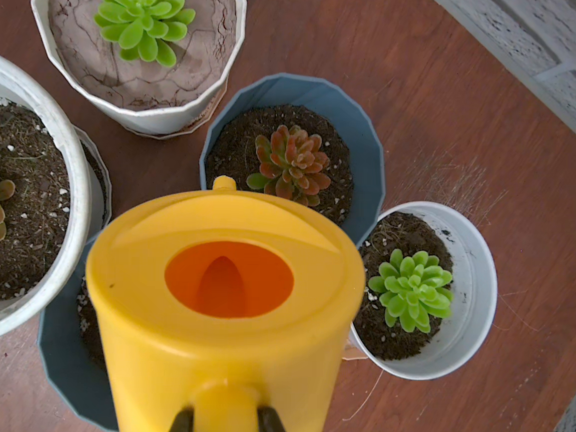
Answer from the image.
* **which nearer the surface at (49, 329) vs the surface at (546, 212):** the surface at (49, 329)
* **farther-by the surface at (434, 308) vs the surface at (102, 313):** 22.6 cm
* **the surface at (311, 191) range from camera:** 26.4 cm
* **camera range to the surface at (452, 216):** 29.8 cm
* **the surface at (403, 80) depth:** 42.9 cm
